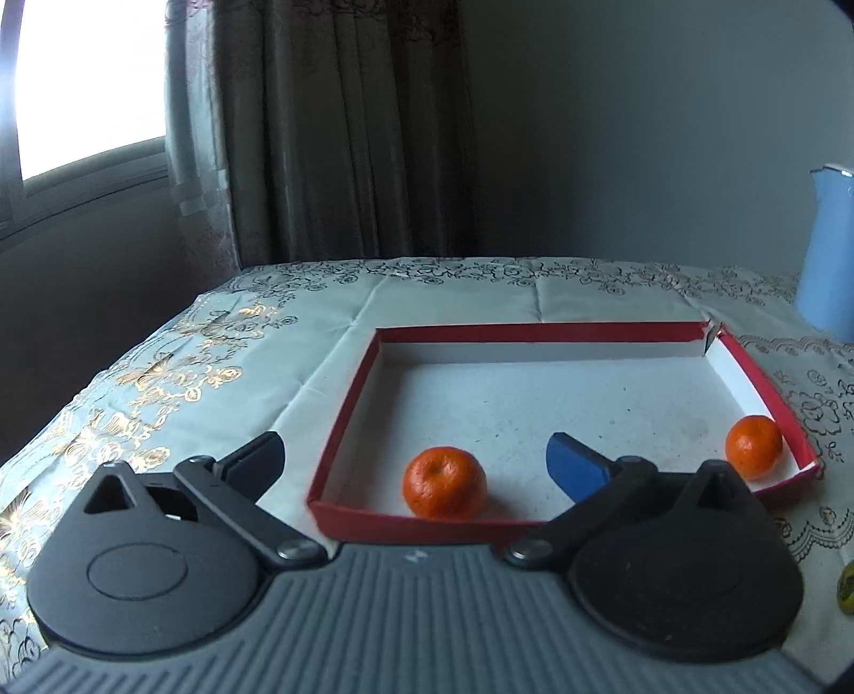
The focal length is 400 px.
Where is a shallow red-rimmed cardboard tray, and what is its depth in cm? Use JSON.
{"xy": [677, 372], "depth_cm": 29.8}
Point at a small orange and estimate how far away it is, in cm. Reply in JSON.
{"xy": [443, 480], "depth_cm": 19.4}
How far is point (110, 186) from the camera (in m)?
0.58
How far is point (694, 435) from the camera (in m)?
0.23
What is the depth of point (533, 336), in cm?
33.1
